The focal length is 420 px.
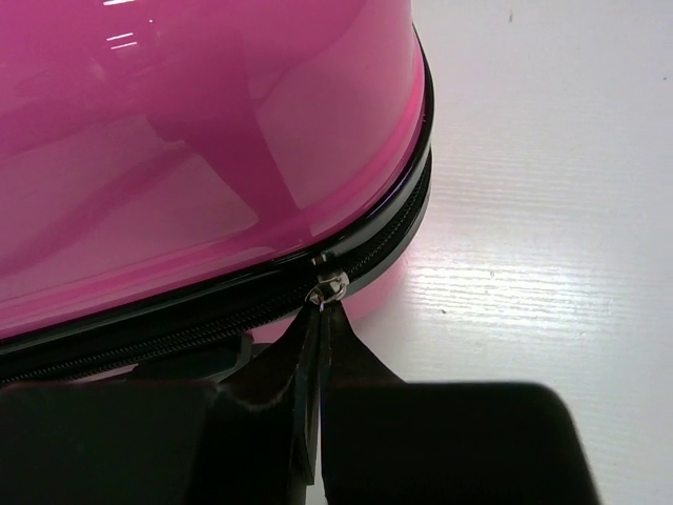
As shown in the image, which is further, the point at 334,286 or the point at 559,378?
the point at 559,378

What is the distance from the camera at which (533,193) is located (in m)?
0.272

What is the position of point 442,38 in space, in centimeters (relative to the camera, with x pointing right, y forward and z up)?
(8.2, 32.8, 17.2)

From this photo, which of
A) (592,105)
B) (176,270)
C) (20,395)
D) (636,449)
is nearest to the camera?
(20,395)

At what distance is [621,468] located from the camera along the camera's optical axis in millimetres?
213

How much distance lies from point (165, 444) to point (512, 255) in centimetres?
25.9

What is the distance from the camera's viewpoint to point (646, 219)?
25.6 centimetres

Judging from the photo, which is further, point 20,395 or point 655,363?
point 655,363

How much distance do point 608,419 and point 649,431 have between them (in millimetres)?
20

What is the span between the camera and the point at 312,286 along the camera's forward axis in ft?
0.464

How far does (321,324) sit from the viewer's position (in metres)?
0.117

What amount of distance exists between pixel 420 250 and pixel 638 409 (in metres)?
0.147

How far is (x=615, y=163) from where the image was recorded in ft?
0.893

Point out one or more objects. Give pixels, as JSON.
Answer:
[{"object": "pink lid", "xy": [189, 137]}]

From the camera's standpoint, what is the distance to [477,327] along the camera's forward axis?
0.246 m

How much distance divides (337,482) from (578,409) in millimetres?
245

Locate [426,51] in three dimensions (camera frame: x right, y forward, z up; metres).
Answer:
(0.069, 0.324, 0.161)

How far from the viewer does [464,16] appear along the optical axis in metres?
0.333
